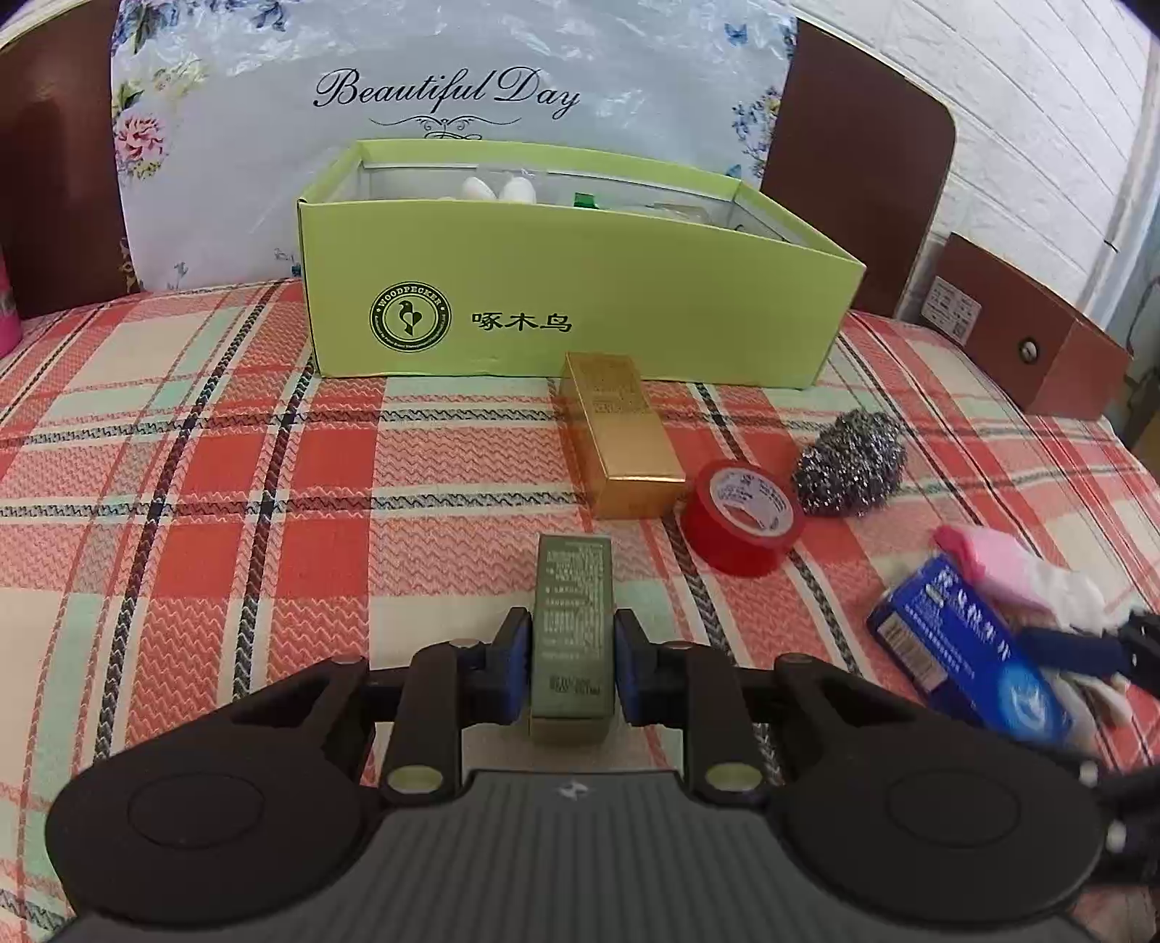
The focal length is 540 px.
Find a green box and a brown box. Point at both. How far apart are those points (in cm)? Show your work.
Green box: pixel (417, 283), depth ≈ 20.8 cm
Brown box: pixel (630, 469), depth ≈ 19.1 cm
Gap in the image plane ≈ 11.7 cm
Depth gap = 20.8 - 19.1 = 1.7 cm
Straight-line distance = √(gap in the image plane² + depth gap²) = √(11.7² + 1.7²) = 11.8 cm
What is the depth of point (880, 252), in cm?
41.0
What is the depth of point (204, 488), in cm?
17.6
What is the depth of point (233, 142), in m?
0.243
